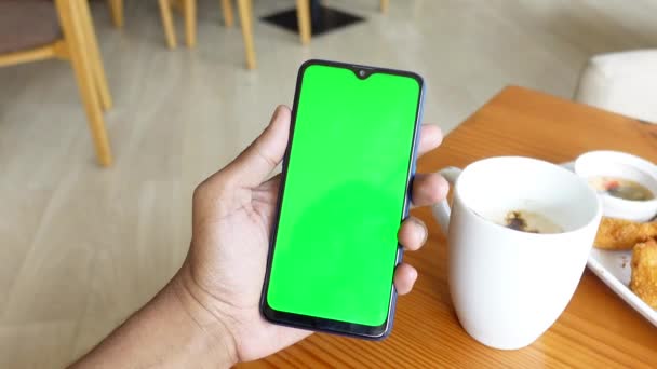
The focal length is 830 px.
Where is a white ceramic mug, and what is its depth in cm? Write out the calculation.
Location: (511, 258)
Edges: (503, 349), (526, 159)
Apparent size = sqrt((526 - 503)**2 + (349 - 159)**2) = 191 px
True size ~ 10.4 cm
Distance from the camera = focal length * true size / apparent size = 830 * 10.4 / 191 = 45.2 cm
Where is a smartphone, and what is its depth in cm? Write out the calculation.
Location: (343, 199)
Edges: (321, 330), (364, 67)
Apparent size = sqrt((364 - 321)**2 + (330 - 67)**2) = 266 px
True size ~ 15.7 cm
Distance from the camera = focal length * true size / apparent size = 830 * 15.7 / 266 = 49.0 cm
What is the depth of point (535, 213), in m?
0.49
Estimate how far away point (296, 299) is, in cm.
48.6
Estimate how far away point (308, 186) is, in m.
0.49
